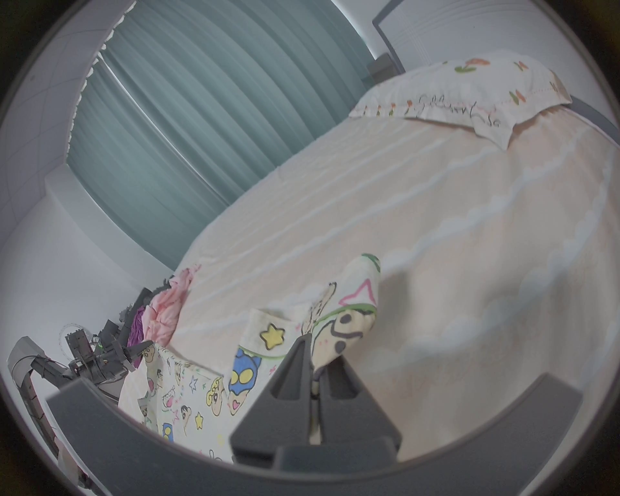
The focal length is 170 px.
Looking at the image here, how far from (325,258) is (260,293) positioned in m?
0.101

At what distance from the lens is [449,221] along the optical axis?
117mm

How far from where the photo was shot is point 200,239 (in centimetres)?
111.6

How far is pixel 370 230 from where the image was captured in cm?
17.1

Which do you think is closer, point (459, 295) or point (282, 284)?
point (459, 295)

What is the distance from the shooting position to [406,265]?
122 millimetres

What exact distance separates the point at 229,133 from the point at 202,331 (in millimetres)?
1386

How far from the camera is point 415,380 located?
70mm

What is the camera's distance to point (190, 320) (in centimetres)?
31.2

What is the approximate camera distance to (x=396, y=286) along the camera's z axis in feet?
0.383

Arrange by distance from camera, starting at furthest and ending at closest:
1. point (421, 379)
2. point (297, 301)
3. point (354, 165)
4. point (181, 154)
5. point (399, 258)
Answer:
point (181, 154)
point (354, 165)
point (297, 301)
point (399, 258)
point (421, 379)

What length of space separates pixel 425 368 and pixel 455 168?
0.204m

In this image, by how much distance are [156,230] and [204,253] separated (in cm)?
165.4

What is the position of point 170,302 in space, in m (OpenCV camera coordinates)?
(-0.418, 0.163, 0.400)

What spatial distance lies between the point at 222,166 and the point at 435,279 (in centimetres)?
156.4

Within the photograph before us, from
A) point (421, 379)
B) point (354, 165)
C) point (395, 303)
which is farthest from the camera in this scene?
point (354, 165)

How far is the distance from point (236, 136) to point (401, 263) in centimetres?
144.8

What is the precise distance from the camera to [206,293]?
1.144 ft

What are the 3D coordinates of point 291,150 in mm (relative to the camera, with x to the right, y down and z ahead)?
(-141, -756, 1188)

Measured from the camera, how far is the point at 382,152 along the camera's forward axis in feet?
0.882

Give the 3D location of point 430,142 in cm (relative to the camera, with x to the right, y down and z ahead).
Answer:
(19.2, -16.8, 20.1)

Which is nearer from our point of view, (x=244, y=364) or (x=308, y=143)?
(x=244, y=364)

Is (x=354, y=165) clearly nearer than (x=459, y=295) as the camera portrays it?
No
